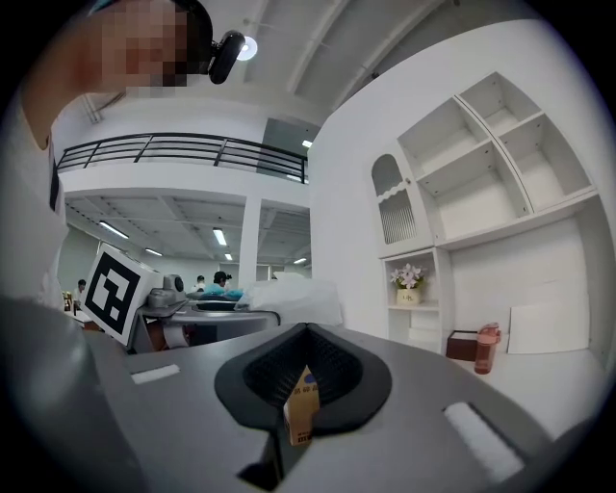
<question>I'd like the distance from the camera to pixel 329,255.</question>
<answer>5.4 feet</answer>
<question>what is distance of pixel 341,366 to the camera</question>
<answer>0.2 feet</answer>
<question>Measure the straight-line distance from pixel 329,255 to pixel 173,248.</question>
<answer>17.4 feet</answer>
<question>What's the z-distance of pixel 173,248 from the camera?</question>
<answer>12.7 feet</answer>
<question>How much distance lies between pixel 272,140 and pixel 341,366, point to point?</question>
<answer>14.2 feet</answer>
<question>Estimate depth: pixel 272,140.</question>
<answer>10.4 feet</answer>
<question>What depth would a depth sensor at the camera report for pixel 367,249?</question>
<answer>3.7 feet</answer>
